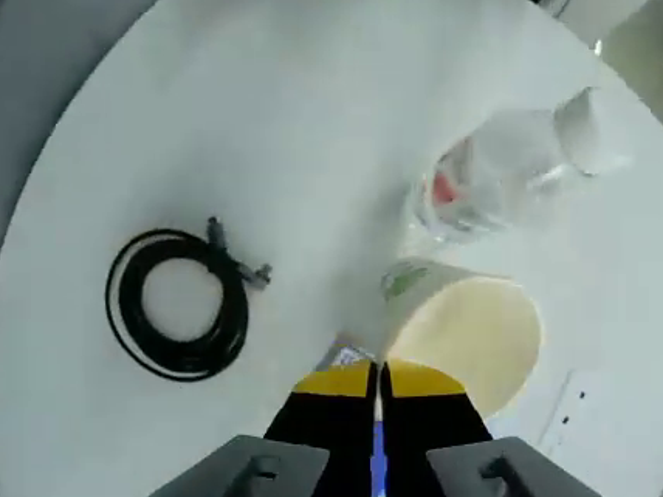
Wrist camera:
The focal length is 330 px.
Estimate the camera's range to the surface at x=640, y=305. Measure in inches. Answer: 10.9
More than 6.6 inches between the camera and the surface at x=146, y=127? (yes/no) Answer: yes
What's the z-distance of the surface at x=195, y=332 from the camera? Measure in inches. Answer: 8.8
